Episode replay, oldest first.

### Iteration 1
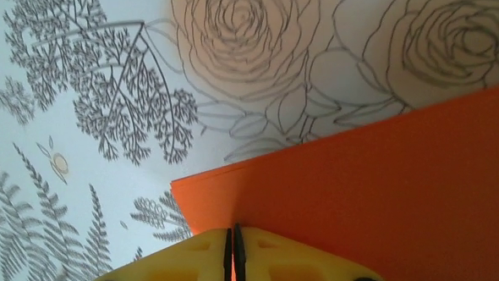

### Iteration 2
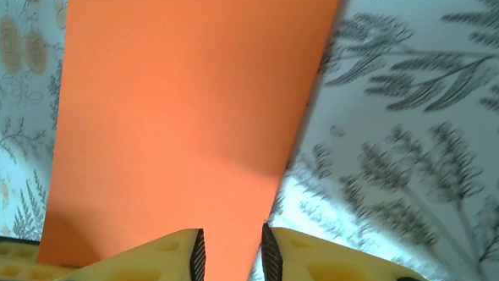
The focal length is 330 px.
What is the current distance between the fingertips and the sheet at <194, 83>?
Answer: 5.6 cm
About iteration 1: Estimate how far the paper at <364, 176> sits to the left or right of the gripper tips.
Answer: 2.8 cm to the right
